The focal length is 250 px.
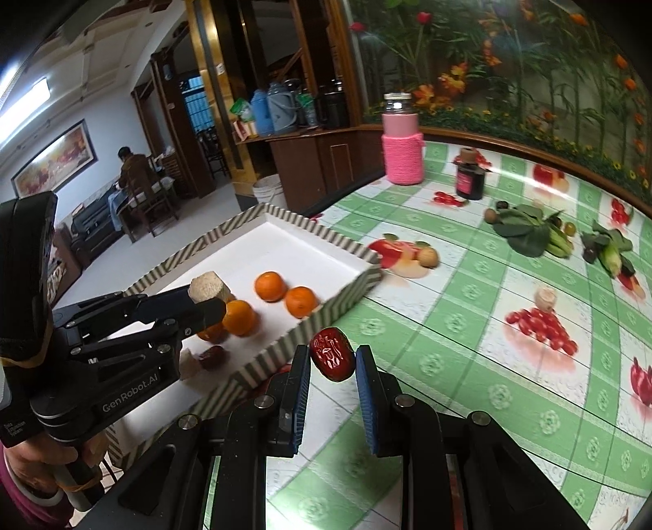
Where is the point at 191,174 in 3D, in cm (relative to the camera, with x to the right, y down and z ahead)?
(-193.4, -164.3, 292.3)

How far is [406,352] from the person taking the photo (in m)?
0.207

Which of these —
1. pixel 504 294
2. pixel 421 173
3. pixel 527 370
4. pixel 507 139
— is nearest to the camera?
pixel 527 370

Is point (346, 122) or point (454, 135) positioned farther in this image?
point (346, 122)

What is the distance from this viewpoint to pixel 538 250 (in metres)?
0.252

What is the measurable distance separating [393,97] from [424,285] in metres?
0.346

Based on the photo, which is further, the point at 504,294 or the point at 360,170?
the point at 360,170

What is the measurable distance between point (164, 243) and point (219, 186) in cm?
147.9

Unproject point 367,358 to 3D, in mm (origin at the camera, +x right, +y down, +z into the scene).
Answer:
(17, 30, 105)

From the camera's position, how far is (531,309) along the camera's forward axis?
20.3 centimetres

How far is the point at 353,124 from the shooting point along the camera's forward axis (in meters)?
1.202

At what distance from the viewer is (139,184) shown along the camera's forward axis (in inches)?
85.67

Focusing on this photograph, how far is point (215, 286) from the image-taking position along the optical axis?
0.552ft

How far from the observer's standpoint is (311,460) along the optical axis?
6.00 inches

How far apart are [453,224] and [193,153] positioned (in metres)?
3.727

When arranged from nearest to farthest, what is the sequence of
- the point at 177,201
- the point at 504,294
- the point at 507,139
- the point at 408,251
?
1. the point at 504,294
2. the point at 408,251
3. the point at 507,139
4. the point at 177,201

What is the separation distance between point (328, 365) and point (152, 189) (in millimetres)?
3281

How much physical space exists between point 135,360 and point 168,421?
5.26 inches

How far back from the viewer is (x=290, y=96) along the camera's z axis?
3.855 ft

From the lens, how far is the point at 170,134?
249.5 cm

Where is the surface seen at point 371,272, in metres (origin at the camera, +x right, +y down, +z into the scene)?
(0.042, -0.018, 0.244)

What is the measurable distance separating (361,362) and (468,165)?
1.403 ft

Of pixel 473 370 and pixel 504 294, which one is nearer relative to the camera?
pixel 473 370
